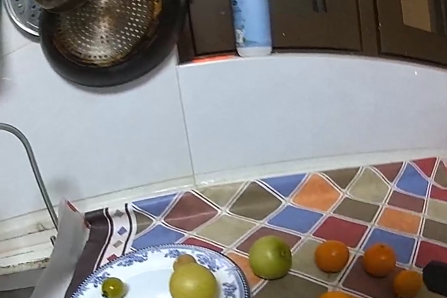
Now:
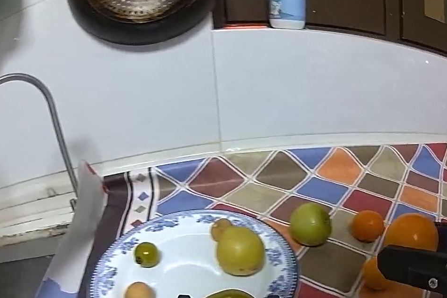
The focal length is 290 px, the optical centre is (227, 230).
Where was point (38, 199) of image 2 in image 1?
[29, 233]
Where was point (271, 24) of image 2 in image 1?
[238, 53]
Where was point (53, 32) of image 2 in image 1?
[32, 77]
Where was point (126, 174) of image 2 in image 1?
[105, 210]
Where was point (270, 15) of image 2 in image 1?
[236, 43]
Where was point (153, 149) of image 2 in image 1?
[131, 185]
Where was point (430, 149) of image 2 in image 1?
[416, 165]
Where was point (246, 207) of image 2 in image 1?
[215, 240]
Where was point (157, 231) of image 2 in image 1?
[127, 266]
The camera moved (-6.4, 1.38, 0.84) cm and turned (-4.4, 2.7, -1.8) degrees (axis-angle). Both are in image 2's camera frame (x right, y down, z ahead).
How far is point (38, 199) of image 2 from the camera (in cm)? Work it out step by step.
Match in image 1: (29, 233)
Lens distortion: too large to triangulate
Depth by eye ≈ 44.0 cm
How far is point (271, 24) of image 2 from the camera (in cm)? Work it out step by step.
Match in image 1: (238, 53)
Lens distortion: too large to triangulate
Depth by eye ≈ 38.8 cm
